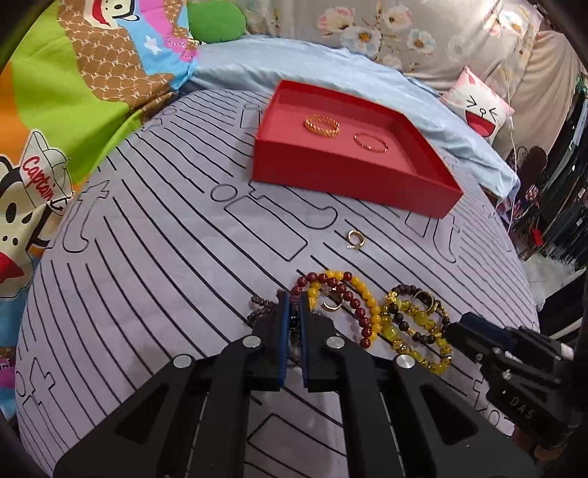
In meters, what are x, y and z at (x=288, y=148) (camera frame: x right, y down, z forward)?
(-0.005, -0.080, 0.188)

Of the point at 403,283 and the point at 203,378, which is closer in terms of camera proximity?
the point at 203,378

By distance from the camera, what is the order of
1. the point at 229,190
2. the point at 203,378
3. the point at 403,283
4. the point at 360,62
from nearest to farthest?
the point at 203,378 < the point at 403,283 < the point at 229,190 < the point at 360,62

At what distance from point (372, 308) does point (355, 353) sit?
9.9 cm

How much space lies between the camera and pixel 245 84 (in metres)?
0.417

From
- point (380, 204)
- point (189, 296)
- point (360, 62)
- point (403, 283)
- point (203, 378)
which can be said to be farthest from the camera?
point (360, 62)

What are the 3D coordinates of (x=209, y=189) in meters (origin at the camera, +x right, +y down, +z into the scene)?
(-0.081, -0.048, 0.205)

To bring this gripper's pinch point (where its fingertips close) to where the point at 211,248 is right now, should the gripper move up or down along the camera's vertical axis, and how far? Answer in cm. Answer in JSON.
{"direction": "up", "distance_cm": 2.8}

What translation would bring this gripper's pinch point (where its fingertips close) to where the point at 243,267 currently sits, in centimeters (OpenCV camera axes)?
(-3.7, -1.4, 3.6)

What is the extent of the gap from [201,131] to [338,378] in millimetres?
313

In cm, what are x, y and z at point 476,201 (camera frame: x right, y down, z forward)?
(34.2, -7.0, 31.6)

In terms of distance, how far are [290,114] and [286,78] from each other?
6.88 inches

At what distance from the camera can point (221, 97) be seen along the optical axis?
0.348 metres

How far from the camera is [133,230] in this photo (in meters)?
0.160

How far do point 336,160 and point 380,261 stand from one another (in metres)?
0.101

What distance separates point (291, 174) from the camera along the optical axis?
21.2cm

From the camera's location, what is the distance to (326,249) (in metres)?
0.191

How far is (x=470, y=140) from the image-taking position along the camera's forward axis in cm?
51.0

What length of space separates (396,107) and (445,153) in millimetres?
167

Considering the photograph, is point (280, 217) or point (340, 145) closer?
point (280, 217)

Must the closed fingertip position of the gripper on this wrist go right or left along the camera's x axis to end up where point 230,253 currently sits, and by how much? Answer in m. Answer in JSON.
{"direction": "left", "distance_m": 0.048}

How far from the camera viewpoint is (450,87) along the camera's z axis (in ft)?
2.789

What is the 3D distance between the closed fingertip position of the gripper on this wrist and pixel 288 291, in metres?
0.032

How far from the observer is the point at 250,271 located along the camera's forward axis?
16.6cm

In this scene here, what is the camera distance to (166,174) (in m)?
0.207

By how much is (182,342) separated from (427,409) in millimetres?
140

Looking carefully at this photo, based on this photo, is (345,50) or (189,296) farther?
(345,50)
